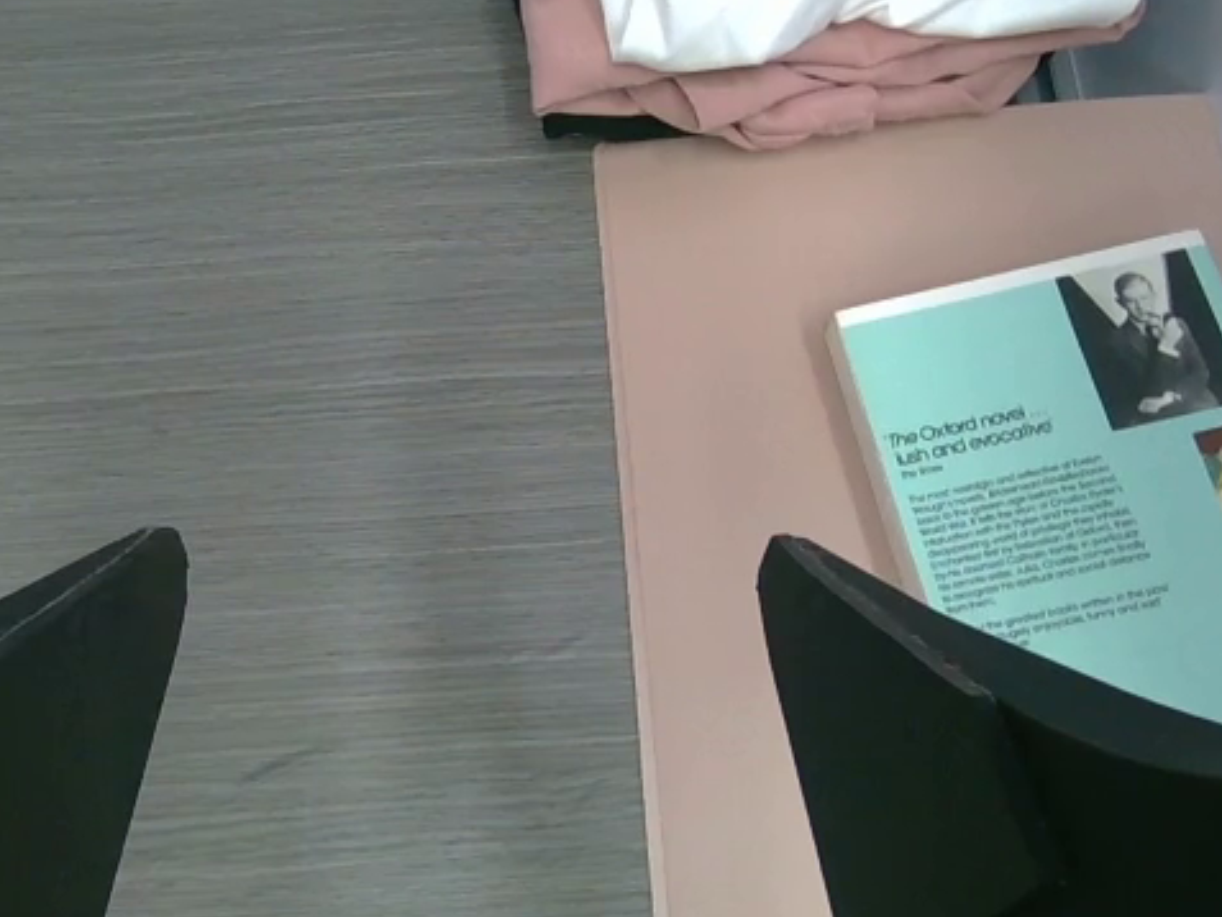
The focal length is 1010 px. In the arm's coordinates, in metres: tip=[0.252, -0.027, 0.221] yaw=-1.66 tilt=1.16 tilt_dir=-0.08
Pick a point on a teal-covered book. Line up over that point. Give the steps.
Teal-covered book: at (1077, 436)
Spot straight below the gripper: (490, 650)
Error right in the picture ≈ 0.194 m
Error up in the picture ≈ 0.066 m
Picture right, in the arm's axes = (cos(yaw), sin(yaw)) = (cos(-1.66), sin(-1.66)) = (-0.089, -0.996)
Picture up, in the arm's axes = (-sin(yaw), cos(yaw)) = (0.996, -0.089)
Move = error right · picture right + error up · picture up = 0.194 · (-0.089, -0.996) + 0.066 · (0.996, -0.089) = (0.048, -0.199) m
New position = tip + move = (0.252, -0.027) + (0.048, -0.199) = (0.300, -0.226) m
Length of the move = √(0.048² + (-0.199)²) = 0.205 m
Lined up to begin with (within 0.02 m)? 0.205 ≥ 0.02, so no
